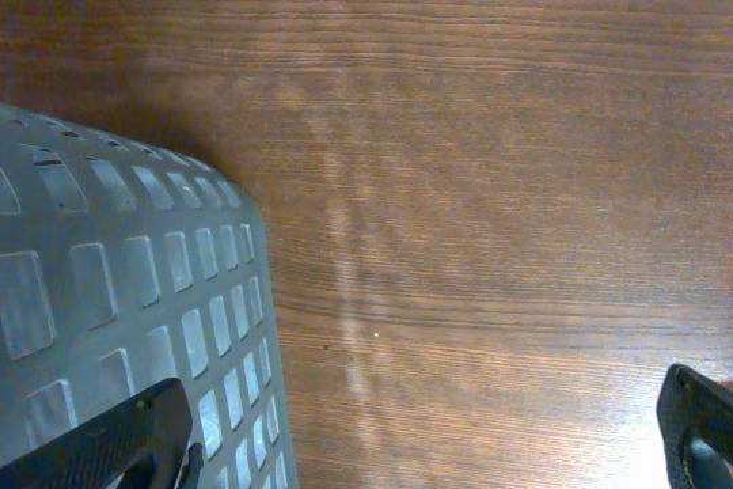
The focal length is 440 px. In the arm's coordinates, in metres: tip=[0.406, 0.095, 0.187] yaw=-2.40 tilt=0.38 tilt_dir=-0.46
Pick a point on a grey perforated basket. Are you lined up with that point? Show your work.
Grey perforated basket: pixel (128, 303)
Where the gripper would land: (455, 266)
Error right in the picture: about -0.103 m
Error up in the picture: about 0.008 m (measured in the arm's xy plane; from this camera angle, the point appears below the landing spot)
Picture right, in the arm's axes = (cos(yaw), sin(yaw)) = (cos(-2.40), sin(-2.40)) = (-0.737, -0.675)
Picture up, in the arm's axes = (-sin(yaw), cos(yaw)) = (0.675, -0.737)
Move = error right * picture right + error up * picture up = -0.103 * (-0.737, -0.675) + 0.008 * (0.675, -0.737) = (0.081, 0.064) m
New position = tip + move = (0.406, 0.095) + (0.081, 0.064) = (0.487, 0.159) m
Distance to move = sqrt(0.081^2 + 0.064^2) = 0.103 m
Lined up (within 0.02 m)? 0.103 >= 0.02, so no
